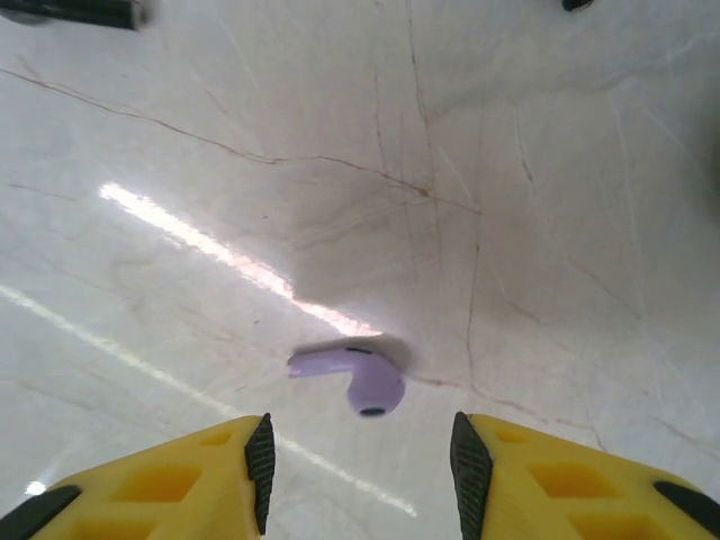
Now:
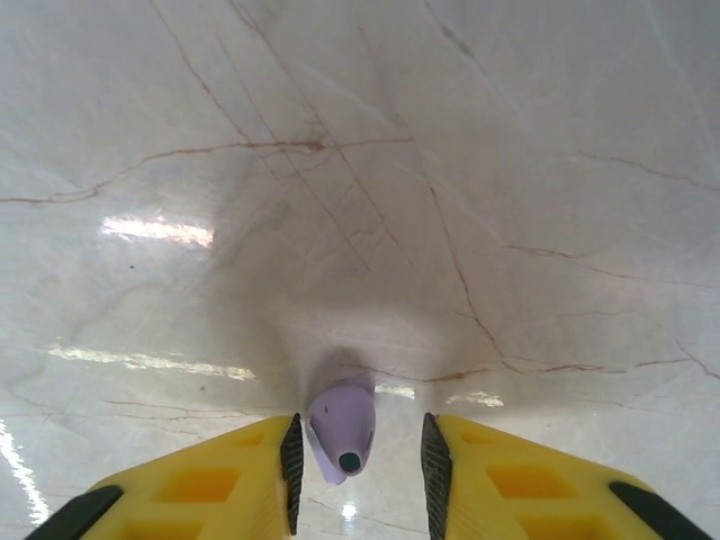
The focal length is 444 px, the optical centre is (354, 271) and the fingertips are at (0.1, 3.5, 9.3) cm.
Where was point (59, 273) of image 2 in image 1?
[213, 201]
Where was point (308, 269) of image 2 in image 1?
[378, 266]
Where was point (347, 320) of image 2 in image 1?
[385, 310]
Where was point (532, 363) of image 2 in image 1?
[490, 392]
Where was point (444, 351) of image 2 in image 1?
[436, 360]
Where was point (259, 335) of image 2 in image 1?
[321, 298]
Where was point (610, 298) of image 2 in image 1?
[555, 362]
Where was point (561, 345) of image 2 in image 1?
[514, 386]
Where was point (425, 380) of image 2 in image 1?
[414, 378]
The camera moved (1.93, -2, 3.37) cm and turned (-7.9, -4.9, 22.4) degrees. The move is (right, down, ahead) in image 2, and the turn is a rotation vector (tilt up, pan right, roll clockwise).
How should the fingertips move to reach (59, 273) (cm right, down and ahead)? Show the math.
Match in image 1: (213, 201)
Lens distortion: small
Without the rotation = (213, 201) rotated by (7.9, 4.9, -22.4) degrees = (223, 193)
Parallax in x = 223 − 59 = 164 px
Pixels from centre = 223 − 354 = -131 px
Depth = (focal length × move right − pixels from centre × move ahead) / parallax = (444 × 1.93 − (-131) × 3.37) / 164 = (856.92 − (-441.47)) / 164 = 1298.39 / 164 = 7.9 cm
Right of the camera = (x − centre x) × depth / focal length = (59 − 354) × 7.9 / 444 = -5.2 cm
Down from the camera = (y − centre y) × depth / focal length = (273 − 271) × 7.9 / 444 = 0.0 cm
From the fingertips = (right, down, depth) − fingertips = (-5.2, 0.0, 7.9) − (0.1, 3.5, 9.3) = (-5.3, -3.5, -1.4) cm
Between the fingers? no
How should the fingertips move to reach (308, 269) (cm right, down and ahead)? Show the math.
Match in image 1: (378, 266)
Lens distortion: small
Without the rotation = (378, 266) rotated by (7.9, 4.9, -22.4) degrees = (400, 189)
Parallax in x = 400 − 308 = 92 px
Pixels from centre = 400 − 354 = 46 px
Depth = (focal length × move right − pixels from centre × move ahead) / parallax = (444 × 1.93 − 46 × 3.37) / 92 = (856.92 − 155.02) / 92 = 701.9 / 92 = 7.6 cm
Right of the camera = (x − centre x) × depth / focal length = (308 − 354) × 7.6 / 444 = -0.8 cm
Down from the camera = (y − centre y) × depth / focal length = (269 − 271) × 7.6 / 444 = 0.0 cm
From the fingertips = (right, down, depth) − fingertips = (-0.8, 0.0, 7.6) − (0.1, 3.5, 9.3) = (-0.9, -3.5, -1.7) cm
Between the fingers? no
